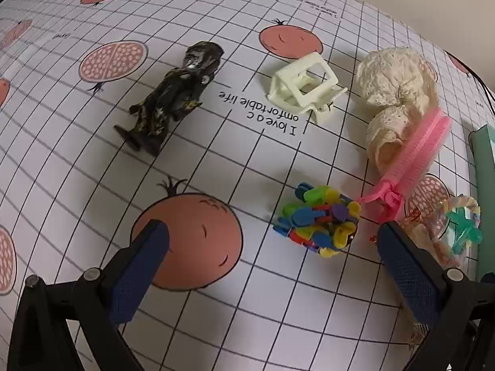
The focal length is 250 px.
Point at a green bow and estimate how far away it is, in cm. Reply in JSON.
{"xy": [459, 225], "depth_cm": 17.2}
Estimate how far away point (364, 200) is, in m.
0.153
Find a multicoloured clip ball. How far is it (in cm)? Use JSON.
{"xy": [319, 221], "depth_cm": 12.4}
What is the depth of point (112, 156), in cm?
15.0
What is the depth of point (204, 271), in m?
0.132
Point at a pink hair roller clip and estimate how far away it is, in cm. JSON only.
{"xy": [409, 165], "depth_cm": 15.6}
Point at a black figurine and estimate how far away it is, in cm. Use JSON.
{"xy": [174, 95], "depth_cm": 14.9}
